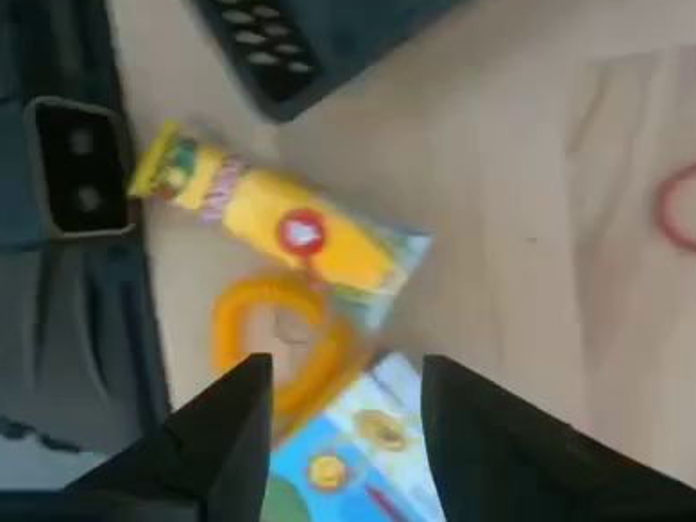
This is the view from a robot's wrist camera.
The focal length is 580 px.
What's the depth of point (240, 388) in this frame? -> 3.3 inches
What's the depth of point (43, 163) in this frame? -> 6.5 inches
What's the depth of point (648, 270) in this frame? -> 7.3 inches
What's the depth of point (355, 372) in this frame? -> 7.8 inches
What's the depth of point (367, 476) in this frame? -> 7.2 inches
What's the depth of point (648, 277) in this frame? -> 7.3 inches
